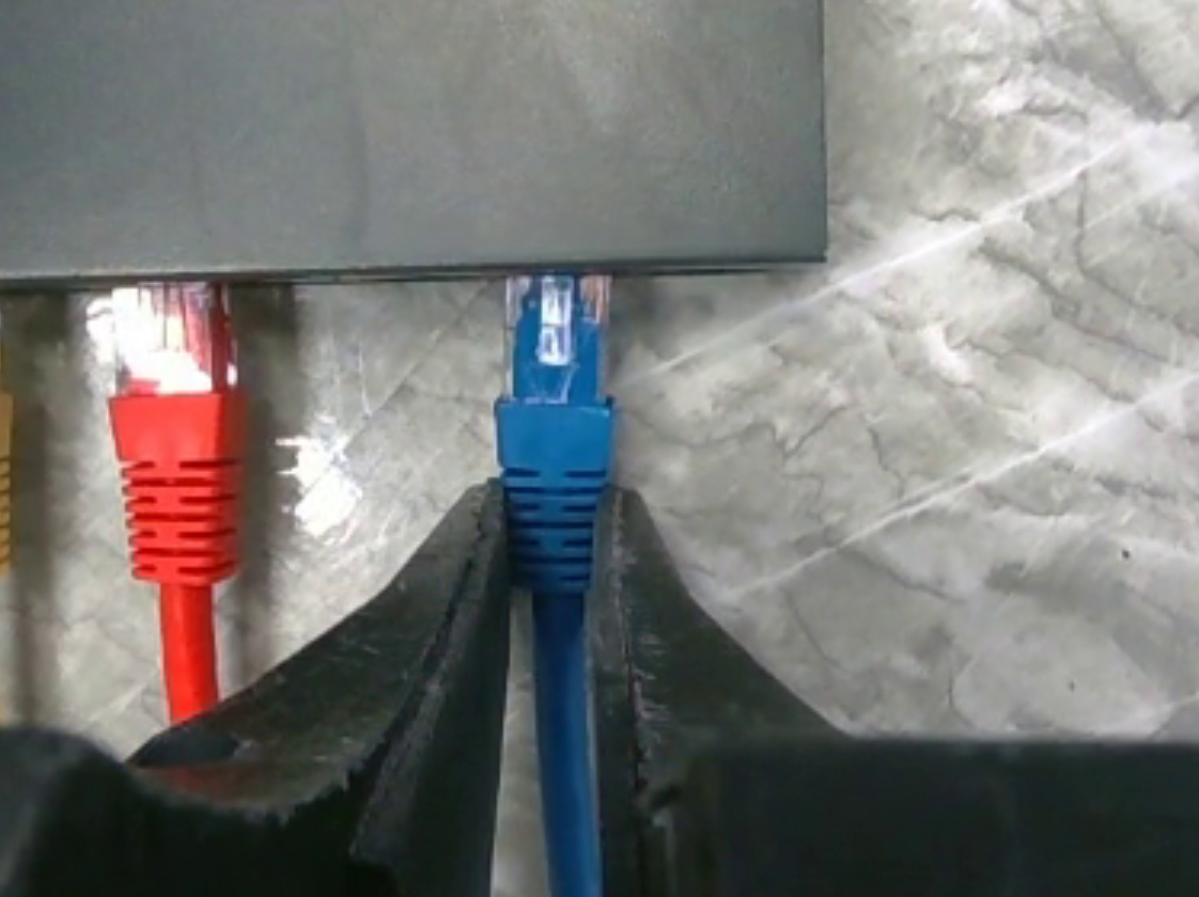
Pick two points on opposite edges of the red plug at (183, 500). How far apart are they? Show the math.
Real size ≈ 1.3 cm
Opposite edges: (126, 509), (237, 492)
Apparent size = √((237 - 126)² + (509 - 492)²) = 112 px
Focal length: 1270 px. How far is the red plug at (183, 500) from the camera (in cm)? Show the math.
Depth = focal length × real size / apparent size = 1270 × 1.3 / 112 = 14.7 cm
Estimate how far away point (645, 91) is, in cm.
12.7
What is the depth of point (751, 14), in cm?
12.6
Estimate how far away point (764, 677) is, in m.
0.090
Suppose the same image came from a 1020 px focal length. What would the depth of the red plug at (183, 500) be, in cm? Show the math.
Depth = focal length × real size / apparent size = 1020 × 1.3 / 112 = 11.8 cm
